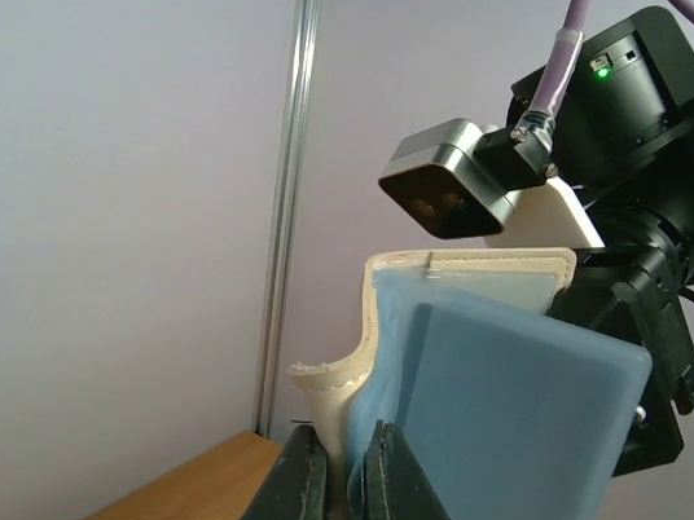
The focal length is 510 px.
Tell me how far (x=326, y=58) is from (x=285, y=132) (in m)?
0.134

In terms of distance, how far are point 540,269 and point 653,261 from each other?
4.7cm

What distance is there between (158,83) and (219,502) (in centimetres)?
57.4

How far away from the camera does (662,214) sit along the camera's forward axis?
22.7 cm

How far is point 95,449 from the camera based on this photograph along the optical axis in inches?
25.31

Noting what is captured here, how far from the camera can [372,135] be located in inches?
31.35

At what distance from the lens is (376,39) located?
778 millimetres

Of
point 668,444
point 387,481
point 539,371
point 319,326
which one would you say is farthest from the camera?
point 319,326

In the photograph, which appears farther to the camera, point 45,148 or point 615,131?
point 45,148

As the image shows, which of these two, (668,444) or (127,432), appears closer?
(668,444)

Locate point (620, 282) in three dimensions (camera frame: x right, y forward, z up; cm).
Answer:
(8.8, 16.2, -0.7)

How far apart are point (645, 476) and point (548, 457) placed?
683mm

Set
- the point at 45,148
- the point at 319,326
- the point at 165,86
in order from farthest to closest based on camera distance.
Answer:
the point at 319,326, the point at 165,86, the point at 45,148

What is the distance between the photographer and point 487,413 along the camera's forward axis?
0.113m

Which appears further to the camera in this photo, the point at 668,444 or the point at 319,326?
the point at 319,326

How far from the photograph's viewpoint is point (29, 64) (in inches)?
19.24

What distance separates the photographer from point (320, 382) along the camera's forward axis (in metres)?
0.086

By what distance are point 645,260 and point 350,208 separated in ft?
2.191

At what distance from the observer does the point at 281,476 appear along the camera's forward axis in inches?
2.83

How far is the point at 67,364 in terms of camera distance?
1.925ft

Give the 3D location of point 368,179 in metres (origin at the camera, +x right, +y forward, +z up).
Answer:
(0.034, 0.807, 0.127)

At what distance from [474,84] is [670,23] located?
19.97 inches

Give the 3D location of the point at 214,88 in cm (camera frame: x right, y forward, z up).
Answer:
(-18.3, 70.1, 23.6)
